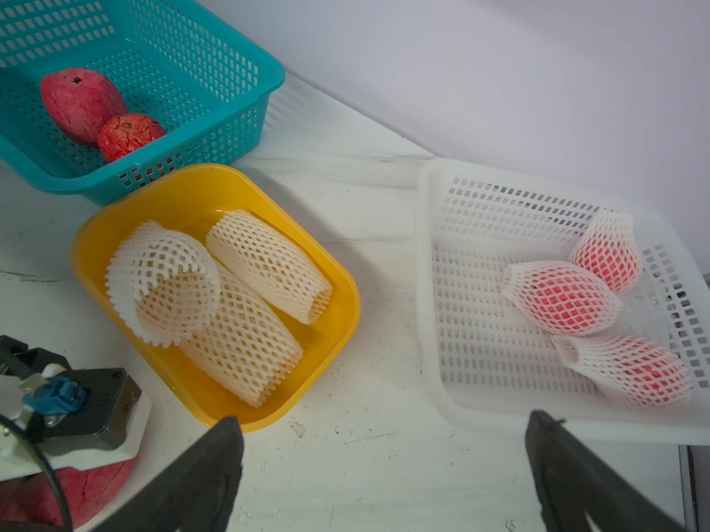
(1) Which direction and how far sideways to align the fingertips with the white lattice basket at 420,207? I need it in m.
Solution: 0.04 metres right
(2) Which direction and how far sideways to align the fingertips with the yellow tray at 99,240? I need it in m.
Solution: 0.26 metres left
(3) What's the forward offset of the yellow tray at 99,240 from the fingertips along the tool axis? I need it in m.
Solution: 0.19 metres
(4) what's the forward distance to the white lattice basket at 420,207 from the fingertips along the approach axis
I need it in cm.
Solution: 24 centimetres
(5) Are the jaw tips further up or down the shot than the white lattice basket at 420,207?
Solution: down
